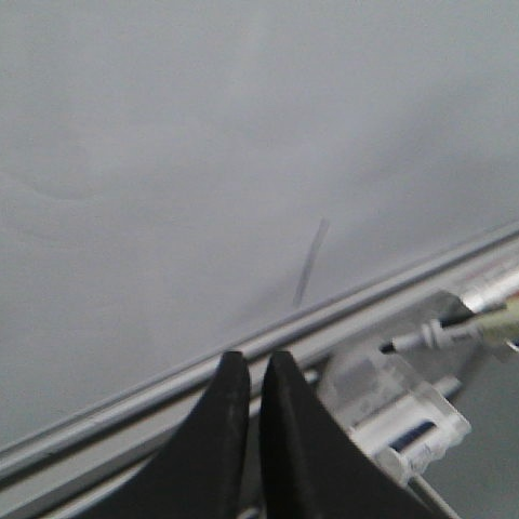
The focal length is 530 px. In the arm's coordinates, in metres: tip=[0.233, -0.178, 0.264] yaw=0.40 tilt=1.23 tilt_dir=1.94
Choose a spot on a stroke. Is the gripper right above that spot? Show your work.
Stroke: at (309, 266)
Where the gripper would land: (257, 389)
Gap right in the image ≈ 0.049 m
Gap up in the image ≈ 0.175 m
Image right, in the arm's axes = (cos(yaw), sin(yaw)) = (cos(0.40), sin(0.40)) = (0.921, 0.389)
Image up, in the arm's axes = (-sin(yaw), cos(yaw)) = (-0.389, 0.921)
Move = gap right × image right + gap up × image up = 0.049 × (0.921, 0.389) + 0.175 × (-0.389, 0.921) = (-0.023, 0.180) m
Goal = tip + move = (0.233, -0.178) + (-0.023, 0.180) = (0.210, 0.002) m
Length of the move = √((-0.023)² + 0.180²) = 0.181 m
Lined up (within 0.02 m)? 0.181 ≥ 0.02, so no
